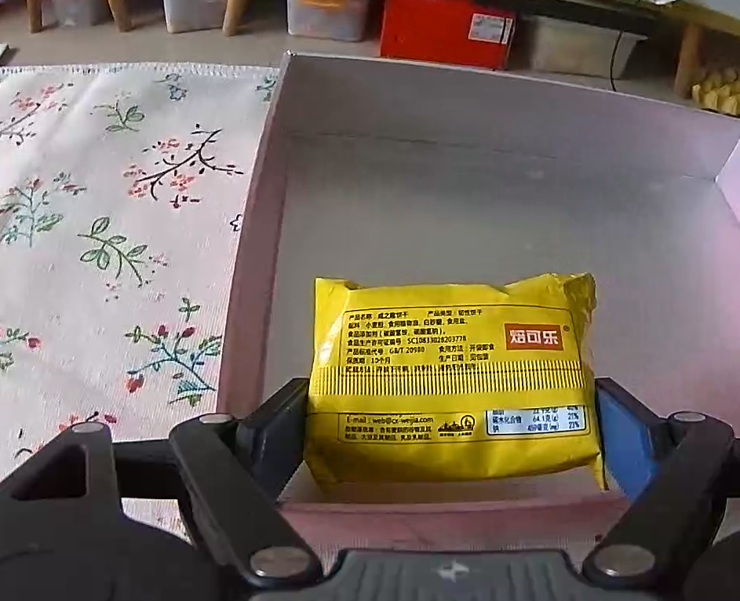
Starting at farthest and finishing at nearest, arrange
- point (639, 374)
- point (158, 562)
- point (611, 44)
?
point (611, 44), point (639, 374), point (158, 562)

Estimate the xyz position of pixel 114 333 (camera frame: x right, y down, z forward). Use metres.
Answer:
(-0.093, 0.013, 0.198)

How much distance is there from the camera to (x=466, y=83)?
0.830ft

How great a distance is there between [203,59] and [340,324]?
93.1cm

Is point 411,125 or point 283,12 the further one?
point 283,12

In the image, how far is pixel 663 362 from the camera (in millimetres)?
213

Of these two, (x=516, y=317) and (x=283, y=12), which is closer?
(x=516, y=317)

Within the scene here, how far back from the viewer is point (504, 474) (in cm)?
12.3

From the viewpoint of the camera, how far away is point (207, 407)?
0.606 ft

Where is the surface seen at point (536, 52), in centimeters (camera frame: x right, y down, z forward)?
(29.0, -44.4, 95.0)

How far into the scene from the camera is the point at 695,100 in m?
0.976

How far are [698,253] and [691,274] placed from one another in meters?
0.017

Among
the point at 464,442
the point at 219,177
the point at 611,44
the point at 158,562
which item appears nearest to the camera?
the point at 158,562

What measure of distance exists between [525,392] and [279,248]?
13.1 cm

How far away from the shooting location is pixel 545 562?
2.41 inches

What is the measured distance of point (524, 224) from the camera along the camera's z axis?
0.253 meters

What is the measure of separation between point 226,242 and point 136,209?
0.046m

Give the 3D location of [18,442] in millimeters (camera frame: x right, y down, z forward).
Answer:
(-120, 49, 168)

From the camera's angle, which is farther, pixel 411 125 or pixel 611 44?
pixel 611 44

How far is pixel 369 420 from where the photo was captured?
5.03 inches

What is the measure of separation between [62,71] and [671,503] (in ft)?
1.191

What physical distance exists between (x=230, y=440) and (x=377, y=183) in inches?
6.81

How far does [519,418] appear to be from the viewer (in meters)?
0.123
